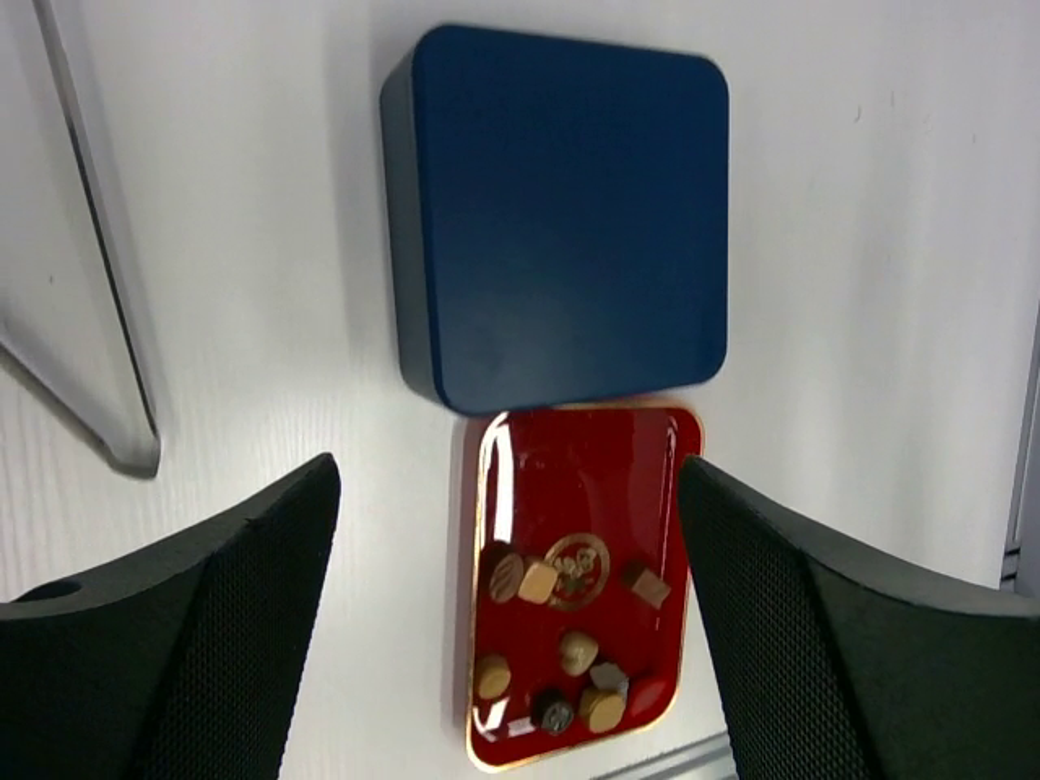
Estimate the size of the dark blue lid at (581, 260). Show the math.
Physical size ≈ 18.0 cm
Endpoints: (566, 39), (591, 399)
Size in pixels = √((591 − 566)² + (399 − 39)²) = 361 px
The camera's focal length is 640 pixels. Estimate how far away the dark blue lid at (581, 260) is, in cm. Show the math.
Distance = focal length × physical size / size in pixels = 640 × 18.0 / 361 = 31.9 cm
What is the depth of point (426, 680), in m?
0.397
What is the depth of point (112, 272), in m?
0.296
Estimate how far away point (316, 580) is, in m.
0.132
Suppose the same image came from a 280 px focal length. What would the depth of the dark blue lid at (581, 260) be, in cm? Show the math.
Distance = focal length × physical size / size in pixels = 280 × 18.0 / 361 = 14.0 cm
